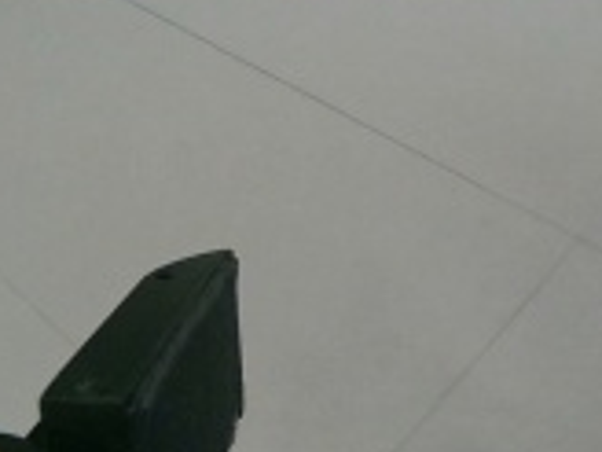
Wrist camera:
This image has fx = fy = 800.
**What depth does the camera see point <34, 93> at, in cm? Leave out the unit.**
26.2

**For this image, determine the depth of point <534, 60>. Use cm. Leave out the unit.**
21.7

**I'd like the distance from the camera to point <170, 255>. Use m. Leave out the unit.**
0.208

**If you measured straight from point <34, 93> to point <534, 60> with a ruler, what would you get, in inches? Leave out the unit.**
6.0

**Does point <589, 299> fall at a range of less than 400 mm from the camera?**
yes

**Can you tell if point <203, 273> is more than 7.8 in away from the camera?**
no

